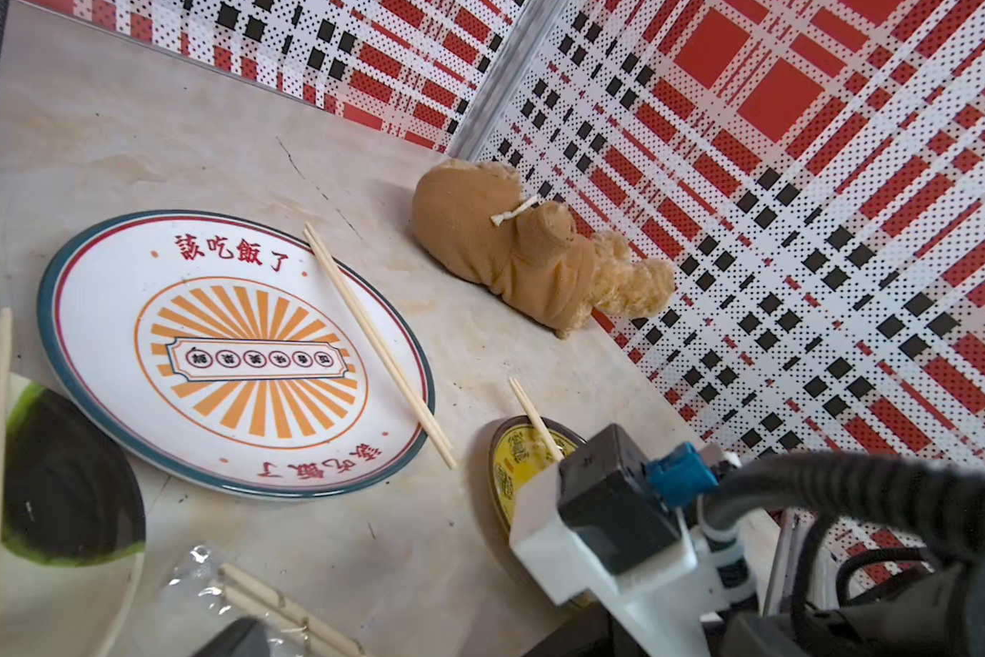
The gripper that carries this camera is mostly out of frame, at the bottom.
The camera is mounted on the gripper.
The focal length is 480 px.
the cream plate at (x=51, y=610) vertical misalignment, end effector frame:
Down by 2 inches
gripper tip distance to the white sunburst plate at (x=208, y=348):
9 inches
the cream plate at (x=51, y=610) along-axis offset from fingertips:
2 inches
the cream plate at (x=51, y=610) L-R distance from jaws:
Left by 6 inches
